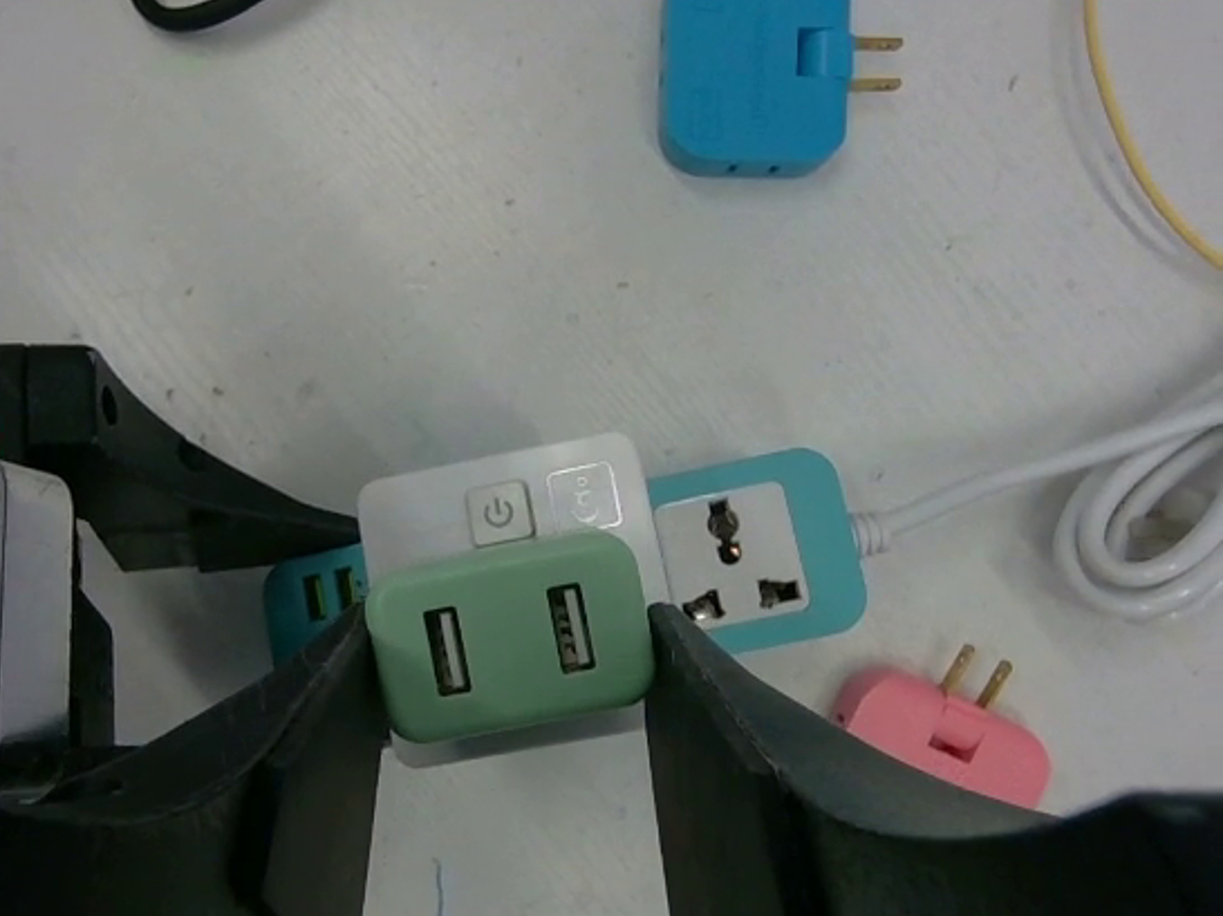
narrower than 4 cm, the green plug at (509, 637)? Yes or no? yes
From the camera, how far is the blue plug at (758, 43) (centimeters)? 25.8
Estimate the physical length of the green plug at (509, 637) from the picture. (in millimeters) 39
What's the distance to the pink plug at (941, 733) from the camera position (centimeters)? 27.0
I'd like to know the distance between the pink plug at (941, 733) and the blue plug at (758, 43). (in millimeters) 215
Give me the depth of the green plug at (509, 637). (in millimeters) 127
